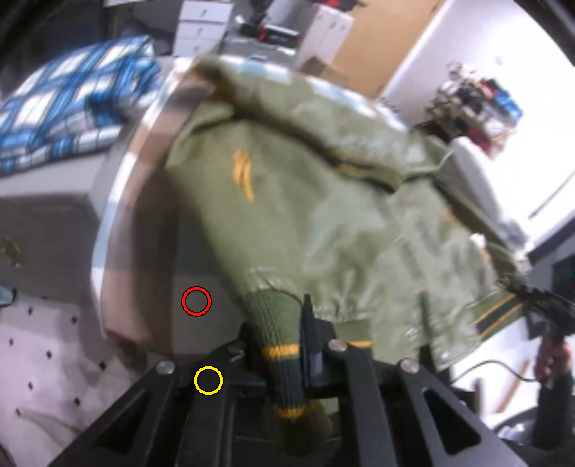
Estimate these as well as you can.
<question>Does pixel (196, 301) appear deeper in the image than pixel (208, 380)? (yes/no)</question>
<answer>Yes</answer>
